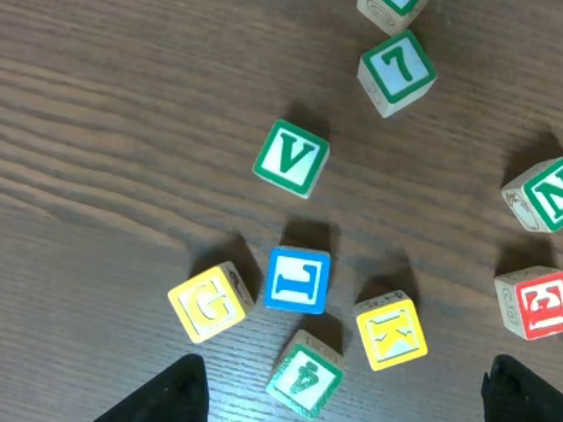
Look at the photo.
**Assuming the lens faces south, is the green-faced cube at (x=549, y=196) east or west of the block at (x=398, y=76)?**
west

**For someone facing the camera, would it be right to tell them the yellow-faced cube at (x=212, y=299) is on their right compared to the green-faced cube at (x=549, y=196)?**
yes

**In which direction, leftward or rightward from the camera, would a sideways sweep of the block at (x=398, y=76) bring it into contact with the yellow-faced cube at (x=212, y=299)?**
leftward

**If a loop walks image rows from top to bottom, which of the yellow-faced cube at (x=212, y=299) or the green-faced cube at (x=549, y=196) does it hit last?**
the yellow-faced cube

